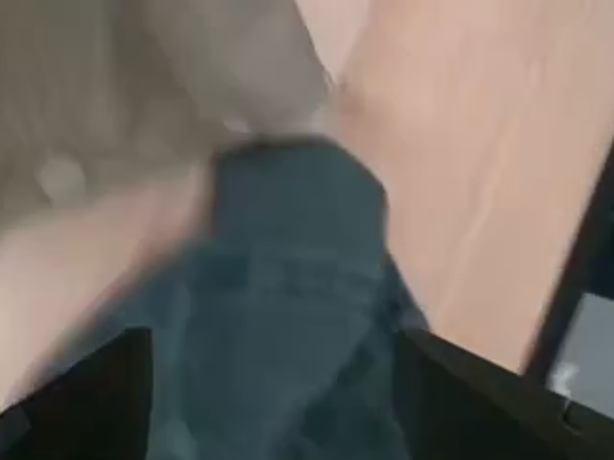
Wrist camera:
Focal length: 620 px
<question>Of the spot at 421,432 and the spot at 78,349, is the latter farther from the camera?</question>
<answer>Yes</answer>
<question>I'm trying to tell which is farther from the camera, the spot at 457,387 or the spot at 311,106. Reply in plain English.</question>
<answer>the spot at 311,106</answer>
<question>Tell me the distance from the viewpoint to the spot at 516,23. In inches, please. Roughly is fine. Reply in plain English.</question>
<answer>It's about 12 in away.</answer>
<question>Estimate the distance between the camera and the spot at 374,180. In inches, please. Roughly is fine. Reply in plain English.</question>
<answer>Maybe 9 in.</answer>
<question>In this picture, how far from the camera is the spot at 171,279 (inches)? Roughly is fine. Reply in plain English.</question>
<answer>Roughly 9 in.</answer>
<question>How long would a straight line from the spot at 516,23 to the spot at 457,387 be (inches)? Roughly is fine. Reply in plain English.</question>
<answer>I get 10 in.</answer>
